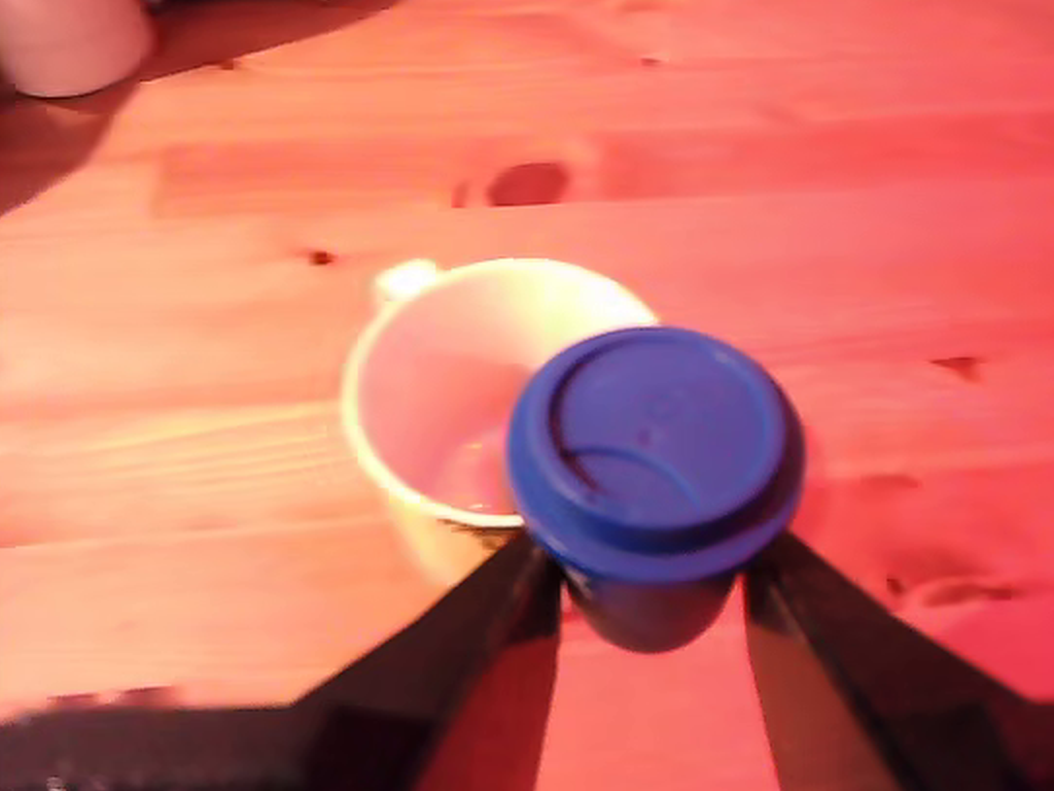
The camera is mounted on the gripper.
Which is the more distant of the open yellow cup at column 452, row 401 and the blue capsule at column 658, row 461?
open yellow cup
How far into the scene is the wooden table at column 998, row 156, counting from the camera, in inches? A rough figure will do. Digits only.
16
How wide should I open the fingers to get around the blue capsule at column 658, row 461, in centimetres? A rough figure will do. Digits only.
3
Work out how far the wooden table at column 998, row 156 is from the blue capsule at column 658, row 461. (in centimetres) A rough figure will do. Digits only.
37
